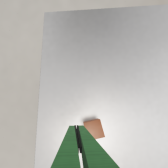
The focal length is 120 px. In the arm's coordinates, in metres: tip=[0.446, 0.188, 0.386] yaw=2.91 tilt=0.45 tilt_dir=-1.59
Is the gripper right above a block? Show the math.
Block: pixel (95, 128)
Going straight down, the gripper lands at: (78, 117)
Offset right in the picture ≈ 0.051 m
Offset up in the picture ≈ -0.031 m
Picture right, in the arm's axes = (cos(yaw), sin(yaw)) = (cos(2.91), sin(2.91)) = (-0.973, 0.230)
Picture up, in the arm's axes = (-sin(yaw), cos(yaw)) = (-0.230, -0.973)
Move = offset right · picture right + offset up · picture up = 0.051 · (-0.973, 0.230) + (-0.031) · (-0.230, -0.973) = (-0.042, 0.042) m
Goal = tip + move = (0.446, 0.188) + (-0.042, 0.042) = (0.404, 0.230) m
Length of the move = √((-0.042)² + 0.042²) = 0.059 m
Lined up (within 0.02 m)? 0.059 ≥ 0.02, so no
